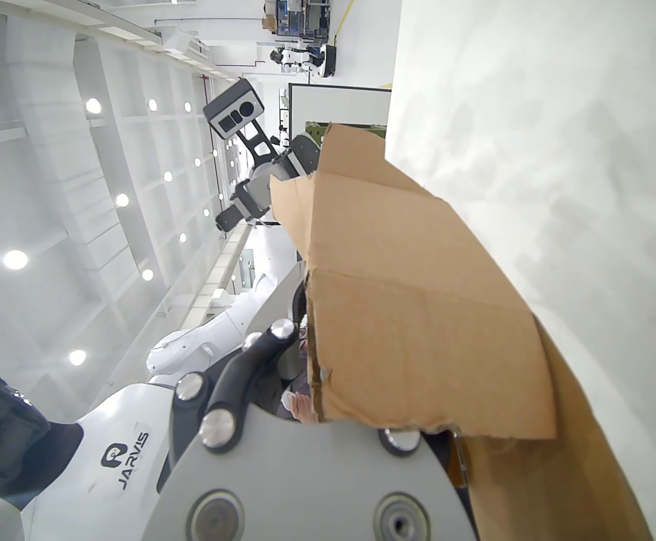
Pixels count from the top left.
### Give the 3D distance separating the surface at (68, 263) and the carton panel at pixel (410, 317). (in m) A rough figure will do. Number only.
5.54

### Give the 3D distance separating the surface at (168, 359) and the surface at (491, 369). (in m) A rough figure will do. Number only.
0.61

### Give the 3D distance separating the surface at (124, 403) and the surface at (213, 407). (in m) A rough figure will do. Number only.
0.50

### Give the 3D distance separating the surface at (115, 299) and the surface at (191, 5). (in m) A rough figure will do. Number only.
5.90

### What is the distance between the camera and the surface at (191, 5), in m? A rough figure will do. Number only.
4.37

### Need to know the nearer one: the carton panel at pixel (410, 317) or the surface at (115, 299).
carton panel at pixel (410, 317)

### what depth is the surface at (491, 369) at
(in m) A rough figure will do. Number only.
0.07

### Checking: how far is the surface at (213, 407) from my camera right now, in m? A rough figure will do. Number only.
0.06

